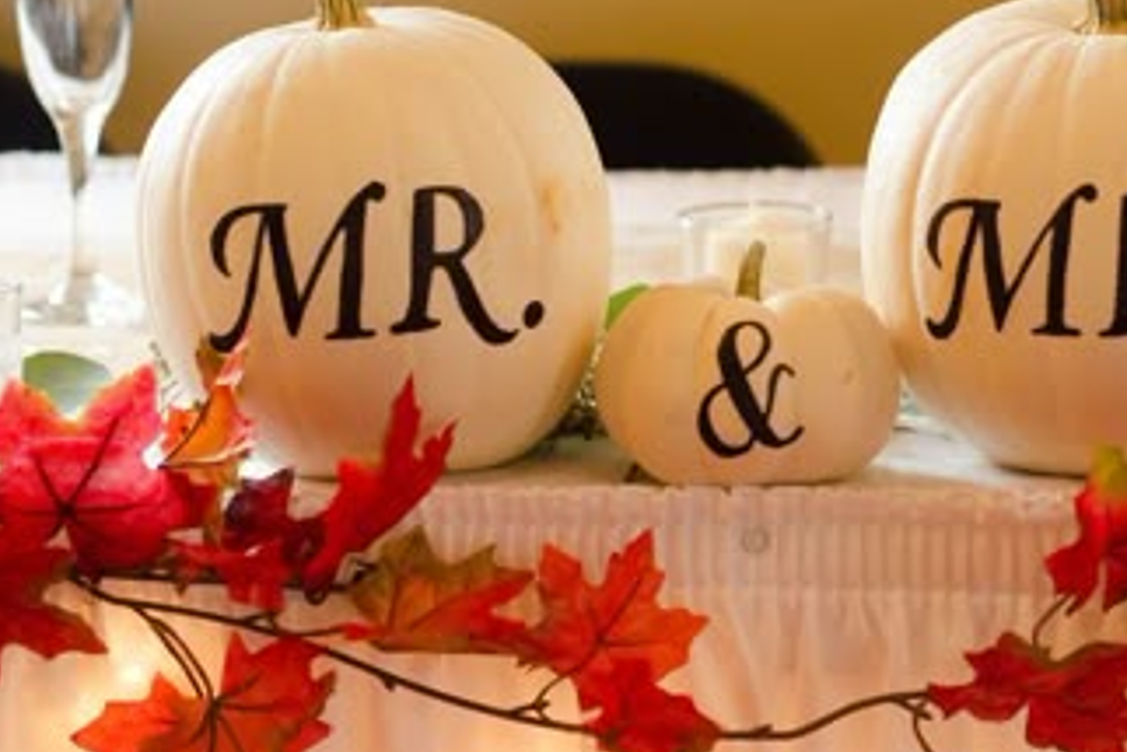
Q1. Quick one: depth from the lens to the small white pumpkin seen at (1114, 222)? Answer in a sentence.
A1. The small white pumpkin seen at (1114, 222) appears at a camera distance of 1.74 metres.

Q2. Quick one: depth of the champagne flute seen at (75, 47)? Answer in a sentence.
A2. The champagne flute seen at (75, 47) appears at a camera distance of 2.26 metres.

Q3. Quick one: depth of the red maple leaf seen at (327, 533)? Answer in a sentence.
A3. The red maple leaf seen at (327, 533) appears at a camera distance of 1.70 metres.

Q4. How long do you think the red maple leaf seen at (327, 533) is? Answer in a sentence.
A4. The maximum extent of the red maple leaf seen at (327, 533) is roughly 0.11 metres.

